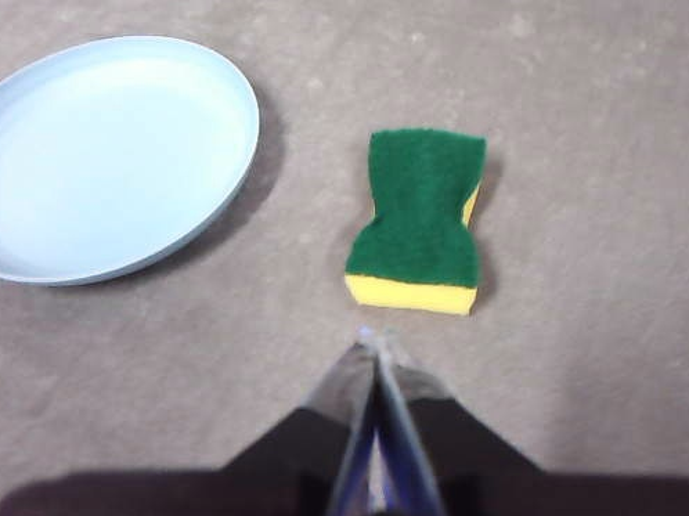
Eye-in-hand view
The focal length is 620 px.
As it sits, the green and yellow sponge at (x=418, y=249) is 4 centimetres tall.
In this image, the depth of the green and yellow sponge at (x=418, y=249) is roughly 32 centimetres.
